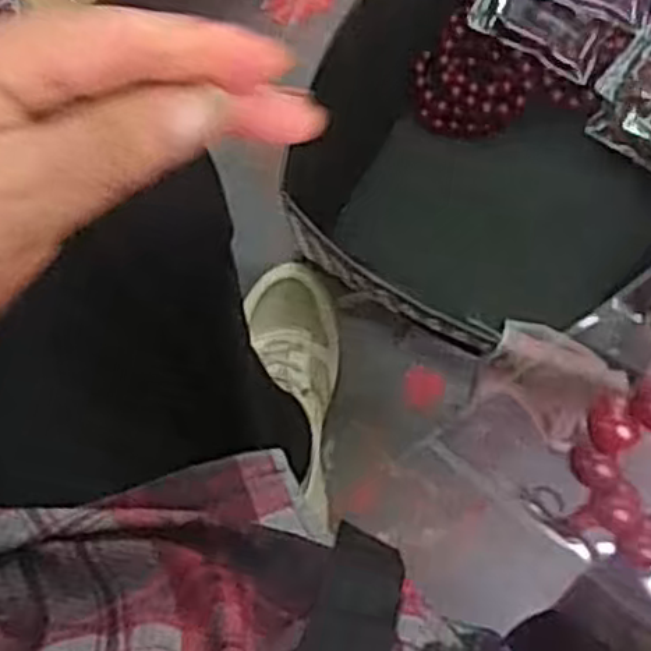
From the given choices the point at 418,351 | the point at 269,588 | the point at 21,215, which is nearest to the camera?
the point at 21,215

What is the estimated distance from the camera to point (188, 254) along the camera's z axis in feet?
1.503

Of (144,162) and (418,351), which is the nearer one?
(144,162)

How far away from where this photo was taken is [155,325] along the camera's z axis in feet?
1.453

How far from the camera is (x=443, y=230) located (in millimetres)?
810

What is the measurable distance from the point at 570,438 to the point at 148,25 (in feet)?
1.784

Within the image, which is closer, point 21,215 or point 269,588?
point 21,215

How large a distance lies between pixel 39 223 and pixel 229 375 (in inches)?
11.65

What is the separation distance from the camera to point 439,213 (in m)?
0.811

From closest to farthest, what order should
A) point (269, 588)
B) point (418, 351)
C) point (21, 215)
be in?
point (21, 215) < point (269, 588) < point (418, 351)

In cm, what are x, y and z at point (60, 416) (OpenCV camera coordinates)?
(-11.1, 3.6, 41.5)

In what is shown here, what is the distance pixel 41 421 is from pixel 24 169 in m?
0.208

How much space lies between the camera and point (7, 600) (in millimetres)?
383

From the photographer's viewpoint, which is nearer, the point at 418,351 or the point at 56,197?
the point at 56,197

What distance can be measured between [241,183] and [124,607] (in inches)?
20.80

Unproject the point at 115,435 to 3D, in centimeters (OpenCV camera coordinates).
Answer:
(-9.2, 4.6, 43.3)

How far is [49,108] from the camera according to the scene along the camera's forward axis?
0.234 metres

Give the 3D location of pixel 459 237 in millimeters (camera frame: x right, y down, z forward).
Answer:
(116, -78, 810)

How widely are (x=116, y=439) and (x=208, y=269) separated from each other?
9.7cm

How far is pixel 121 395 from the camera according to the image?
1.424 ft

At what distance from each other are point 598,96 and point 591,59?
3.3cm

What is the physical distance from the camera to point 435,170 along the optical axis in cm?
81.2

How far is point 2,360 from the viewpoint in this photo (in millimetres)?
389
